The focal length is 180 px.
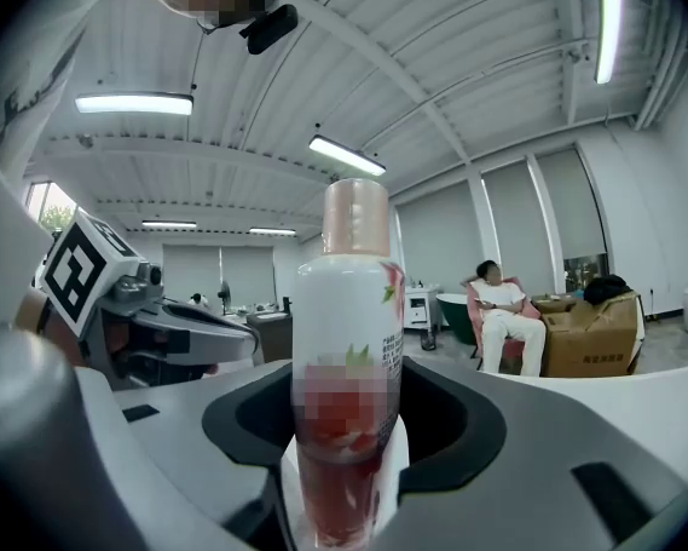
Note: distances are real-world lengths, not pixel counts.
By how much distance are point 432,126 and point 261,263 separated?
17.515 ft

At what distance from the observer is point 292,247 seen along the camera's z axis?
212.51 inches

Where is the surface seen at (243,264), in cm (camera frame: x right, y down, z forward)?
(-297.7, -30.2, 511.8)

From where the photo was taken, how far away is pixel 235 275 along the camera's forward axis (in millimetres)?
4967

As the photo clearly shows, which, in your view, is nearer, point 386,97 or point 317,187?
point 386,97

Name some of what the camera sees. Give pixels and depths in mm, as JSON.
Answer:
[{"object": "white bottle", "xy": [348, 355], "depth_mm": 56}]

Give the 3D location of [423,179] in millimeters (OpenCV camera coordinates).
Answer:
(1377, -1673, 2778)

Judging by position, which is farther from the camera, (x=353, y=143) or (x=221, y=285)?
(x=221, y=285)

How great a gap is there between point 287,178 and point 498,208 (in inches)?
137.68

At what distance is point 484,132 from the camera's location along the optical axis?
1.72 m

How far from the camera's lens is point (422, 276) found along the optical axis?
3.21 meters

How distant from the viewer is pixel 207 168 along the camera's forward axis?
2189 mm

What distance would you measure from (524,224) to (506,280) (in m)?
1.24

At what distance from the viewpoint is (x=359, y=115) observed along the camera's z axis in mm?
1656

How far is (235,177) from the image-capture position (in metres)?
2.57

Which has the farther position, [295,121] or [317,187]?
[317,187]

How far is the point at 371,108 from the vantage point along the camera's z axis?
1.55 metres

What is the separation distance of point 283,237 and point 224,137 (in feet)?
12.01
